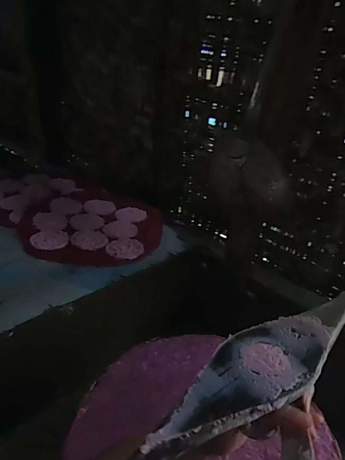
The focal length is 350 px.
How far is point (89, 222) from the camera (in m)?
0.839
